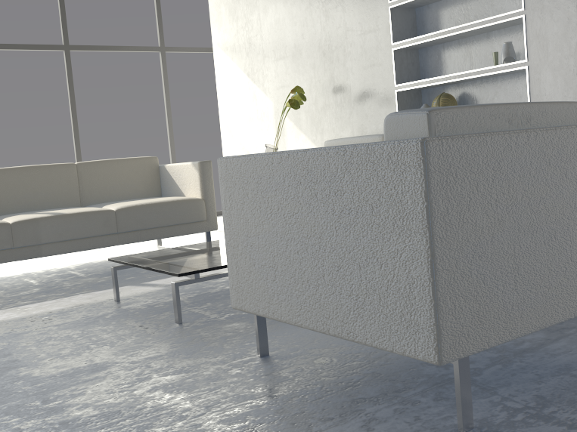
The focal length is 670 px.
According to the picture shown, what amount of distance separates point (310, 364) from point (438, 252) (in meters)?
0.72

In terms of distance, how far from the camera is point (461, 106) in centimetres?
141

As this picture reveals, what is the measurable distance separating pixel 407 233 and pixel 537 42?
7.76 feet

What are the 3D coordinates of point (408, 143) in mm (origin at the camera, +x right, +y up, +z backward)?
(229, 139, -1279)

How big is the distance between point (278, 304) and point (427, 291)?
1.75 feet

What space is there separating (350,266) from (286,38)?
376 cm

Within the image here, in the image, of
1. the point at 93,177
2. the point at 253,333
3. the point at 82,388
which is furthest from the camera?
the point at 93,177

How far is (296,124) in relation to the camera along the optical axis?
4981 mm

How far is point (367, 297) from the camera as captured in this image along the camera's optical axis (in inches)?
56.4

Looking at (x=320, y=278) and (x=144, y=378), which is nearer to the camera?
(x=320, y=278)

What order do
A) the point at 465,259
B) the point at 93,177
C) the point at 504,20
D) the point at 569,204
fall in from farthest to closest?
the point at 93,177 → the point at 504,20 → the point at 569,204 → the point at 465,259

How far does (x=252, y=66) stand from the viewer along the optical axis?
5367mm

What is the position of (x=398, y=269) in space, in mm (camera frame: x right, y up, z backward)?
(220, -106, -1343)

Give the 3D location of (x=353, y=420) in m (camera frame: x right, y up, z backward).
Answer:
(0.14, -0.44, -1.46)

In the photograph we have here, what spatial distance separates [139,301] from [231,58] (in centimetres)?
317

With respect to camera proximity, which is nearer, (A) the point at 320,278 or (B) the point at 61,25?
(A) the point at 320,278

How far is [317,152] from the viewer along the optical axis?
4.96 ft

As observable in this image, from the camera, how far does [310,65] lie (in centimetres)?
475

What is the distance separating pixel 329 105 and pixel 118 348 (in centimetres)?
284

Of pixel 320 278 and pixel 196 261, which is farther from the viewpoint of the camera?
pixel 196 261

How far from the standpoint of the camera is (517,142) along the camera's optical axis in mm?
1402

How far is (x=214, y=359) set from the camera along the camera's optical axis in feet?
6.54

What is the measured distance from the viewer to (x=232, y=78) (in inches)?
222
